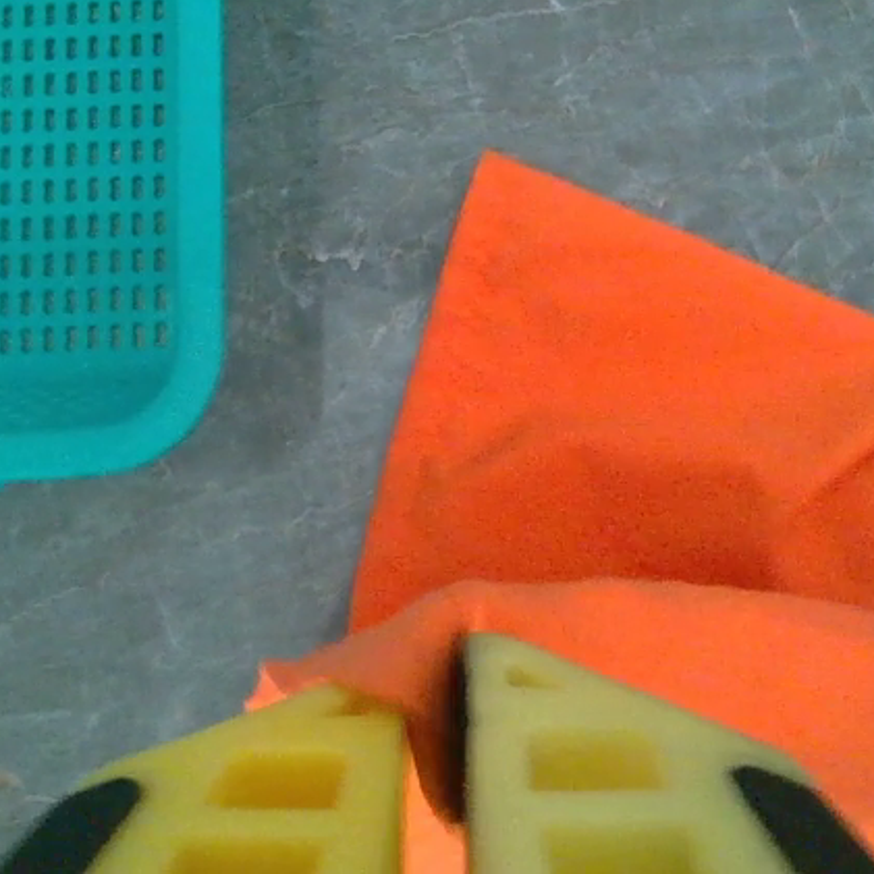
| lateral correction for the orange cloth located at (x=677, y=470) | right |
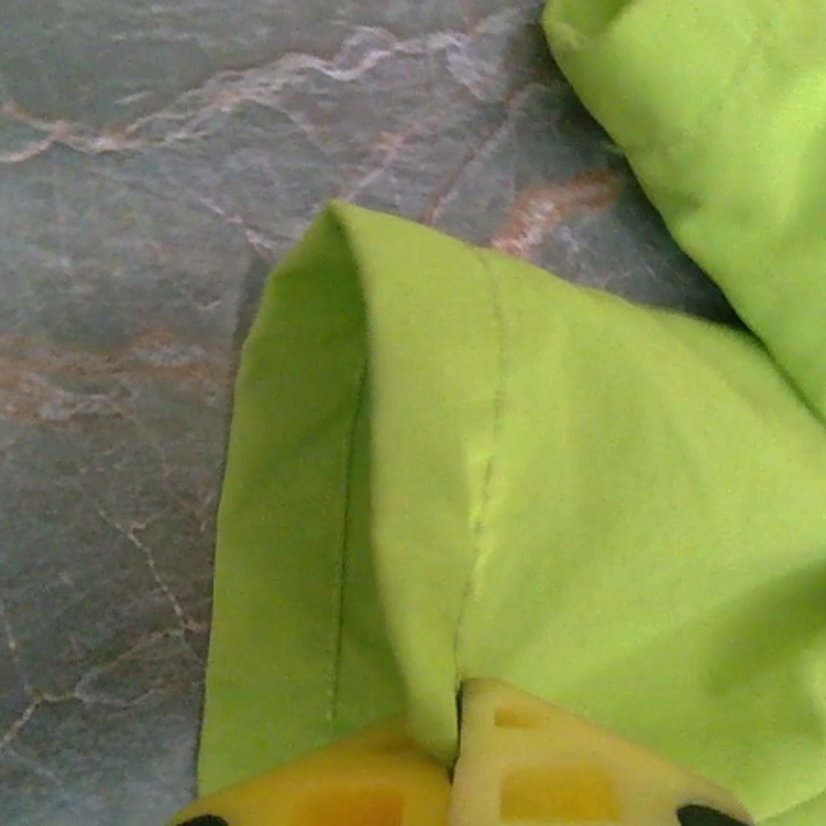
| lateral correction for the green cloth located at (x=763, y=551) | right |
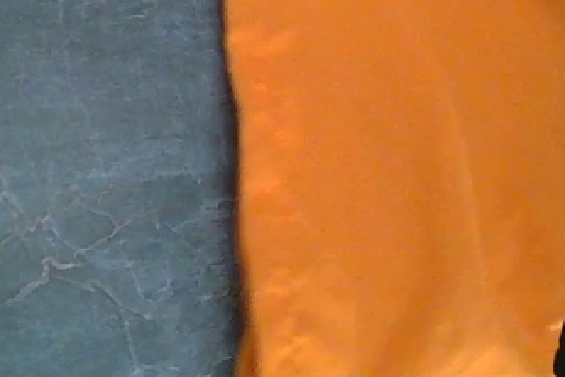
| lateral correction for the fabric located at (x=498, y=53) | right |
